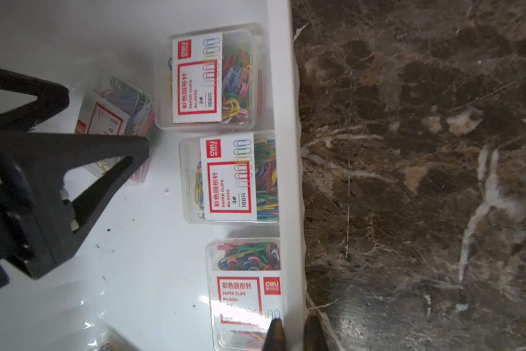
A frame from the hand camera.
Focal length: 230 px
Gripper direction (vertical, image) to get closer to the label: up.
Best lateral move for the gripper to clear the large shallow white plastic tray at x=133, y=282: right.
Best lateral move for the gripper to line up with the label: left.
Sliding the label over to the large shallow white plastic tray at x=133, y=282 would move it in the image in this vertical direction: down.
